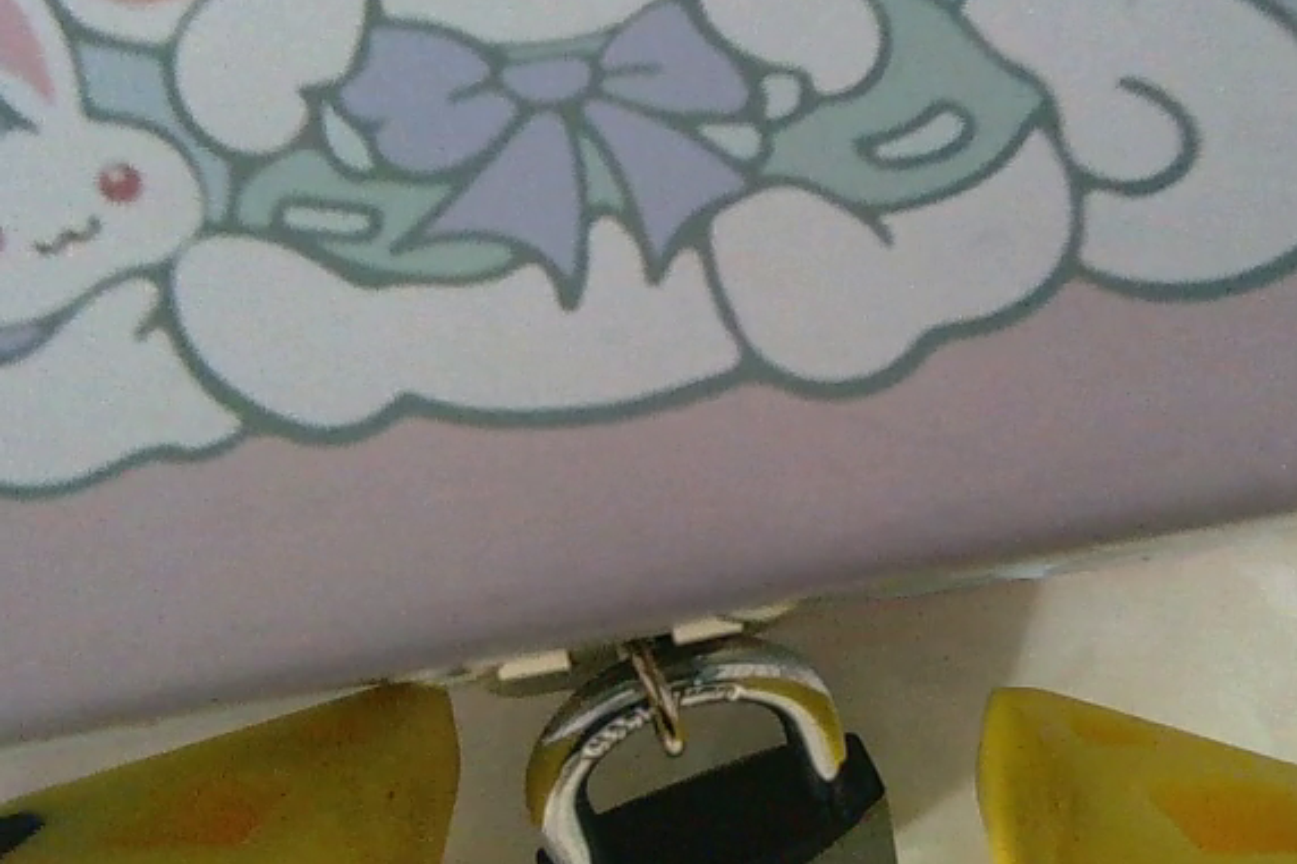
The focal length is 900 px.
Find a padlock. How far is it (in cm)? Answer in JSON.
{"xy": [763, 849], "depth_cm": 8.9}
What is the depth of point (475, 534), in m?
0.046
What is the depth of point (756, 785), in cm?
9.5
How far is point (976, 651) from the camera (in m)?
0.110
